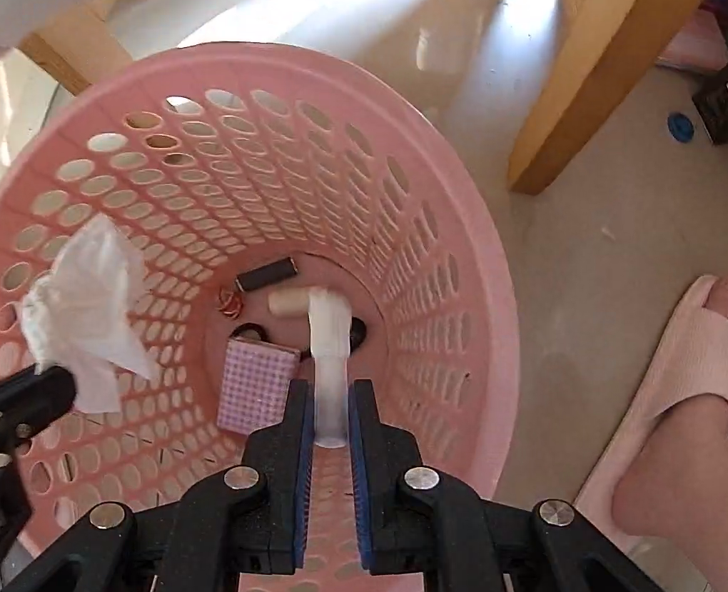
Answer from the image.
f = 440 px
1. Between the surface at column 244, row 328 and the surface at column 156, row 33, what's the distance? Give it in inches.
Close to 14.2 inches.
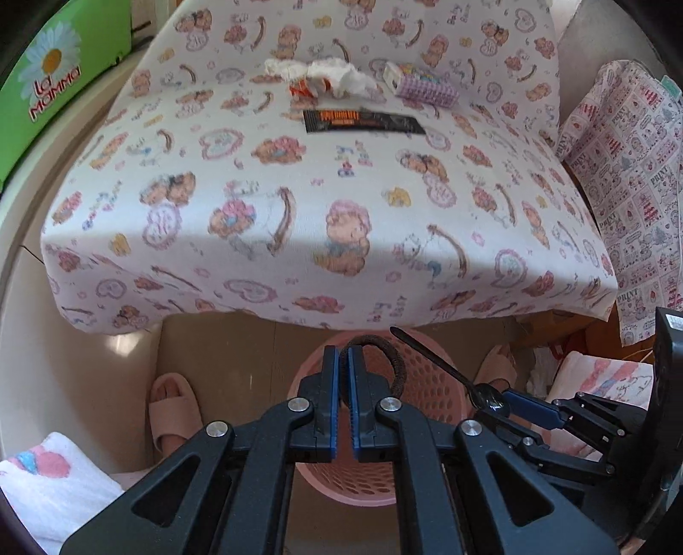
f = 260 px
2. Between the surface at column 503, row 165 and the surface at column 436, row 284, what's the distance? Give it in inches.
Close to 6.3 inches.
